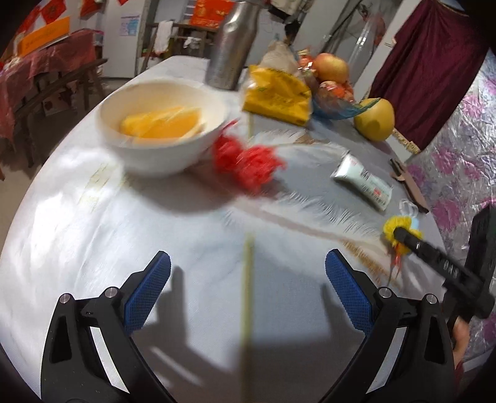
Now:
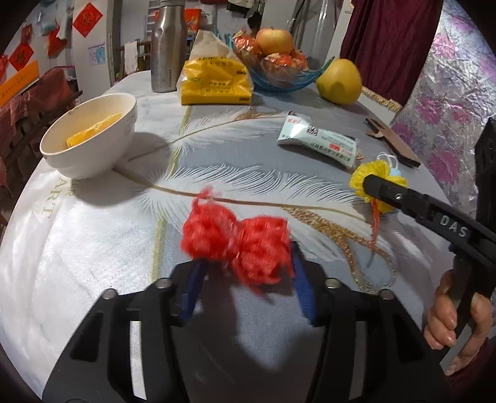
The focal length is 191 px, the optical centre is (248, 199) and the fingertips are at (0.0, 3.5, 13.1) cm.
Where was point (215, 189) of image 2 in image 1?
[293, 215]
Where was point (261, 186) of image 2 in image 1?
[325, 217]
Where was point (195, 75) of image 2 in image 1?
[263, 84]
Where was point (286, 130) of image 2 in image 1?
[344, 169]
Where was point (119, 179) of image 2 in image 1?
[192, 183]
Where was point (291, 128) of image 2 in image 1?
[349, 168]
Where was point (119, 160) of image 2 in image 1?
[195, 162]
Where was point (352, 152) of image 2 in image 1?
[388, 198]
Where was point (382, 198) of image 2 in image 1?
[405, 244]
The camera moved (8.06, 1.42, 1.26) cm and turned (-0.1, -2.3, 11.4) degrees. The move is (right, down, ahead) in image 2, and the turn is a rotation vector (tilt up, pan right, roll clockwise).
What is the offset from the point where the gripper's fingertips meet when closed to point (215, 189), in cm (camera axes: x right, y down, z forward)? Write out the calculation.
Same point in image 1: (293, 215)
Lens distortion: small
With the camera's turn undone = (293, 215) rotated by (0.1, 2.3, -11.4) degrees = (303, 205)
Parallax in x = 303 − 215 = 88 px
Pixels from centre = 303 − 248 = 55 px
Depth = (focal length × move right − pixels from centre × move ahead) / parallax = (191 × 8.06 − 55 × 1.26) / 88 = (1539.46 − 69.3) / 88 = 1470.16 / 88 = 16.7 cm
Right of the camera = (x − centre x) × depth / focal length = (215 − 248) × 16.7 / 191 = -2.9 cm
Down from the camera = (y − centre y) × depth / focal length = (189 − 199) × 16.7 / 191 = -0.9 cm
Offset = (right, down, depth) − fingertips = (-2.9, -0.9, 16.7) − (0.0, 3.5, 13.1) = (-2.9, -4.4, 3.6) cm
Would closing now pinch that exact spot? no
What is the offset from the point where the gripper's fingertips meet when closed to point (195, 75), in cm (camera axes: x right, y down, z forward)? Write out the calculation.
Same point in image 1: (263, 84)
Lens distortion: too large to triangulate
Depth ≈ 24.4 cm
Right of the camera ≈ -8.3 cm
Down from the camera ≈ -19.4 cm
Offset = (right, down, depth) − fingertips = (-8.3, -19.4, 24.4) − (0.0, 3.5, 13.1) = (-8.3, -22.9, 11.3) cm
Would closing now pinch that exact spot? no
